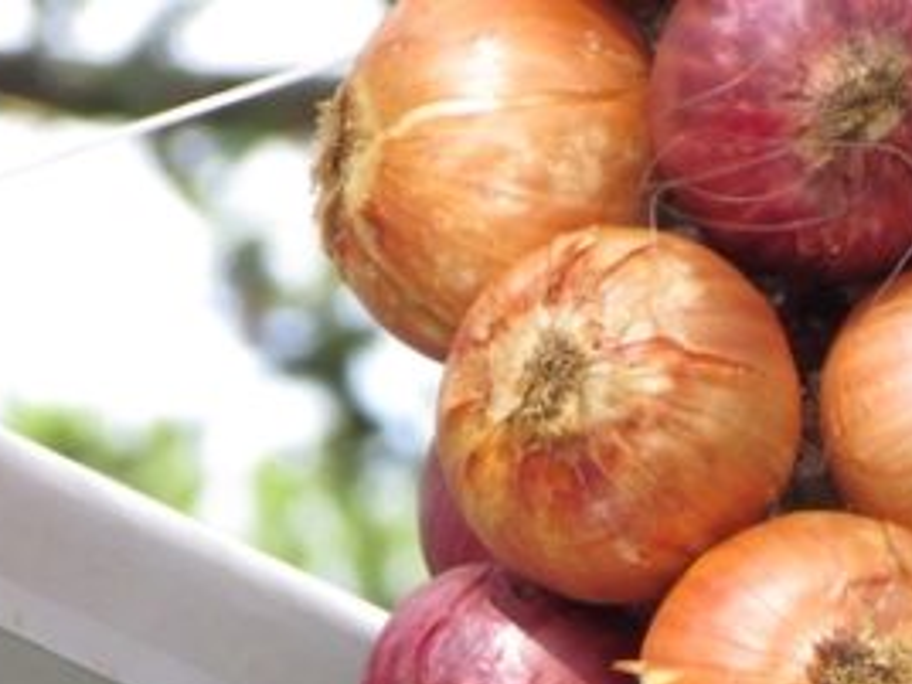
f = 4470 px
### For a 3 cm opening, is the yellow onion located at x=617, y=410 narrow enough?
No.

